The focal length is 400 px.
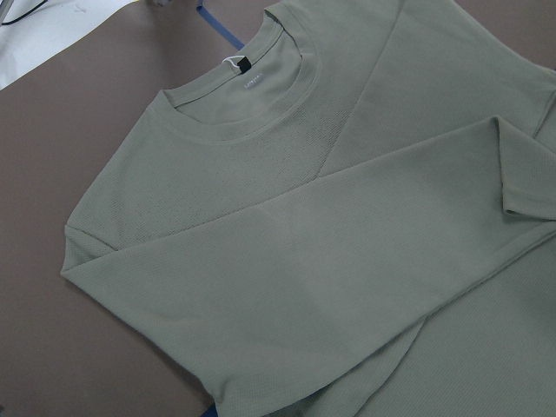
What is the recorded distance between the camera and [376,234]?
0.373 metres

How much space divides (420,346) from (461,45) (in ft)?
1.088

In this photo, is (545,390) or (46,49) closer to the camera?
(545,390)

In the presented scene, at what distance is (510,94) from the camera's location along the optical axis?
1.398ft

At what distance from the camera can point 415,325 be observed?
1.121 ft

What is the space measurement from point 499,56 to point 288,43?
23.4 cm

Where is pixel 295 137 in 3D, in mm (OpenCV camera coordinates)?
(18, -75, 413)

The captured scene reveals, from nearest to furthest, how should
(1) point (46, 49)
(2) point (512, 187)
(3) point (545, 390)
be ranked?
1. (3) point (545, 390)
2. (2) point (512, 187)
3. (1) point (46, 49)

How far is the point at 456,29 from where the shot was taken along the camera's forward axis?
461mm

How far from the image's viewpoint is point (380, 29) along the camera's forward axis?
18.26 inches

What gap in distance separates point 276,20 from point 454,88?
0.702ft

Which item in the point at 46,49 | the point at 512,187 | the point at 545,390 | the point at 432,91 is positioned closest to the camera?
the point at 545,390

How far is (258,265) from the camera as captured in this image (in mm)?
364

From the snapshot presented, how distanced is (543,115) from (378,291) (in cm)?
25.9

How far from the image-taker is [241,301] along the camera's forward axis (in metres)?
0.353

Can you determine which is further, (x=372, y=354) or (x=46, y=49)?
(x=46, y=49)

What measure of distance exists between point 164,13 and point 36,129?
19.8 cm

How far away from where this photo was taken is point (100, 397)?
32.7 centimetres

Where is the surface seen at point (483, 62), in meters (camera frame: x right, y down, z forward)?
(0.225, -0.163, 0.443)

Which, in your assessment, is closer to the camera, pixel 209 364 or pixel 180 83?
pixel 209 364

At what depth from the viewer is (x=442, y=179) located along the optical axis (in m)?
0.392

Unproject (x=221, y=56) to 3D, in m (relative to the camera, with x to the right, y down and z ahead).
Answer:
(-0.064, -0.174, 0.453)

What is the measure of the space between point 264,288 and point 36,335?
0.200 metres
